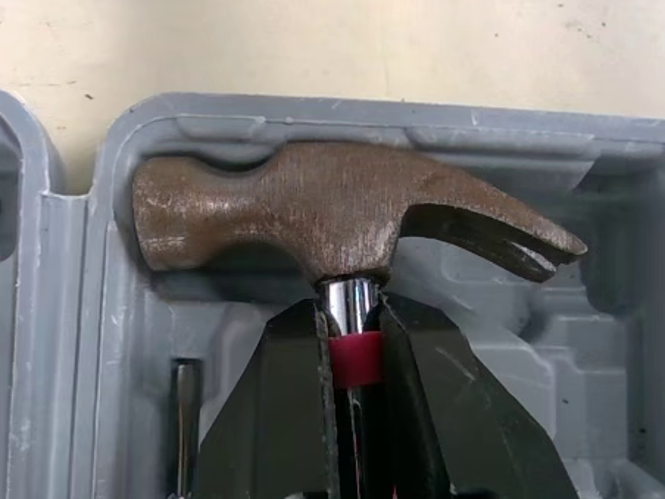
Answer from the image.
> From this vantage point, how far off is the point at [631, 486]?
0.108 metres
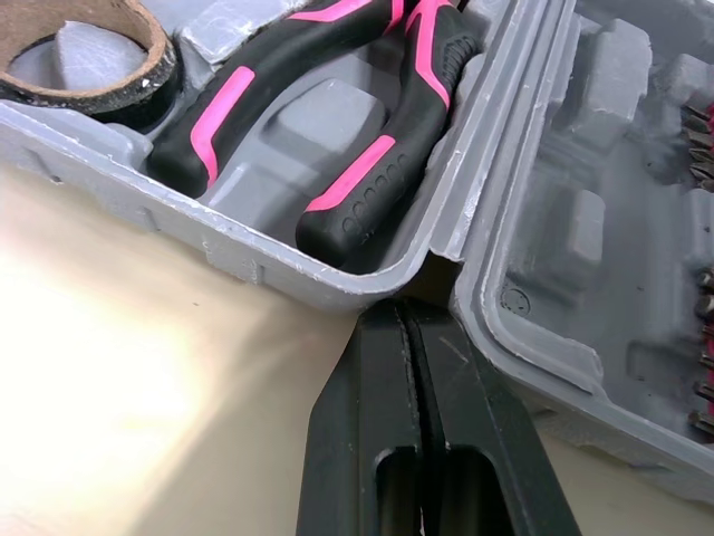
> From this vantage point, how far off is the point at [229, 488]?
0.078 metres
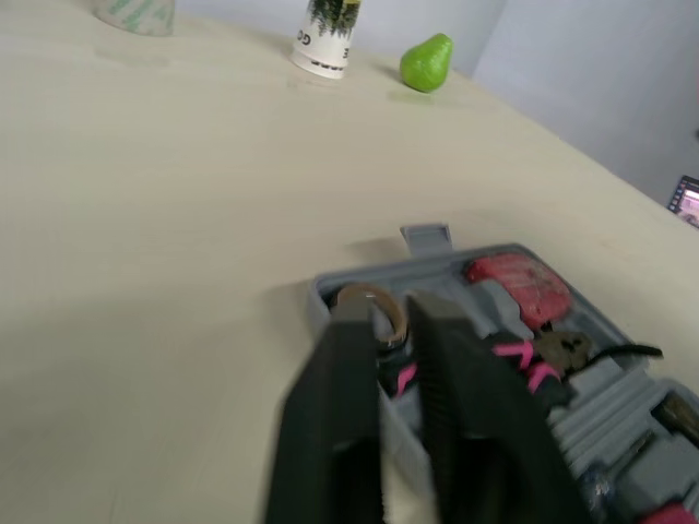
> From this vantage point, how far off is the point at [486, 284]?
0.267 metres
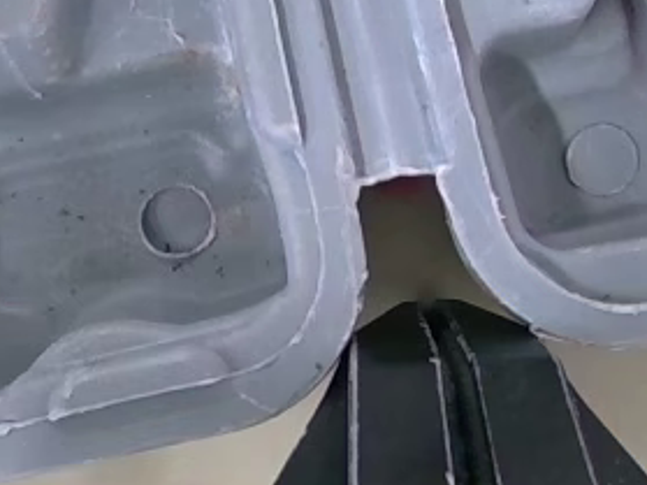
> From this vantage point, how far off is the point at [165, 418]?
0.082 metres
